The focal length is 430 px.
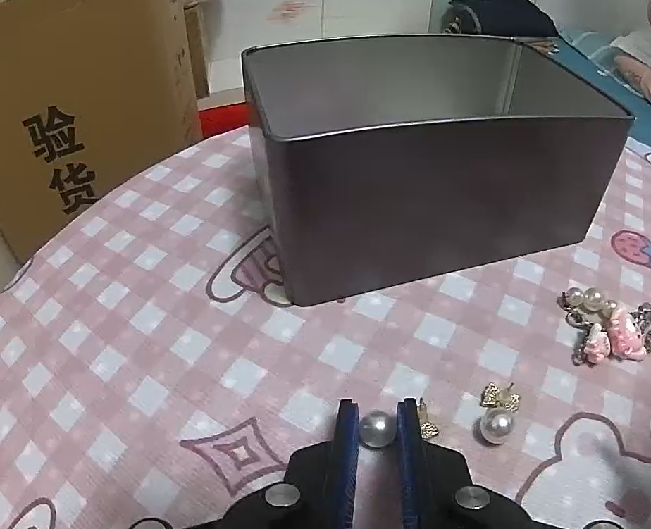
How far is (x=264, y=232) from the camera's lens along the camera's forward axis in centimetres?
19.0

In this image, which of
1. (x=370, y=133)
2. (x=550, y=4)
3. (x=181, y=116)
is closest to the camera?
(x=370, y=133)

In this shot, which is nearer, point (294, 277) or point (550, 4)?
point (294, 277)

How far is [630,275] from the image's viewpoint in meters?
0.165

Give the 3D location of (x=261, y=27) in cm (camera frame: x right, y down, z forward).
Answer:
(-22.7, -77.1, 126.5)

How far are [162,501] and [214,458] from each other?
0.071ft

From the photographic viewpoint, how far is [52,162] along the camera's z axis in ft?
2.232

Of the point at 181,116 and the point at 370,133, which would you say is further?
the point at 181,116

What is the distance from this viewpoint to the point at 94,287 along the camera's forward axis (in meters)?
0.173

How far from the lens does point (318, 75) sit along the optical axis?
0.191 meters

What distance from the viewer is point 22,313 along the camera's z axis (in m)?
0.164

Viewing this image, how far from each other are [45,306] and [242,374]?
104 millimetres

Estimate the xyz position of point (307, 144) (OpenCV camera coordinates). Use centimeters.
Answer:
(-0.5, -3.2, 11.4)

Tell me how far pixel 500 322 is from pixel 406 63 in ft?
0.432

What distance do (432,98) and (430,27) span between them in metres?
1.398

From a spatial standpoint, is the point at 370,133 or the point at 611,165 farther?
the point at 611,165

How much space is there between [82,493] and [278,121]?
17.7 centimetres

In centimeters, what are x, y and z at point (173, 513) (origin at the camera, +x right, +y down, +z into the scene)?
(-4.7, 7.1, 10.8)

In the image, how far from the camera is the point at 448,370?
138 mm

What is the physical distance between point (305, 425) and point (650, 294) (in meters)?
0.160

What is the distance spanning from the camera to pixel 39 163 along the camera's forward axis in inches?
26.52

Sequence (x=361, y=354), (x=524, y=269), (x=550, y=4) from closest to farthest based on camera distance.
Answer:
(x=361, y=354), (x=524, y=269), (x=550, y=4)

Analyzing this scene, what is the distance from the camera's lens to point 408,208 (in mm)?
139
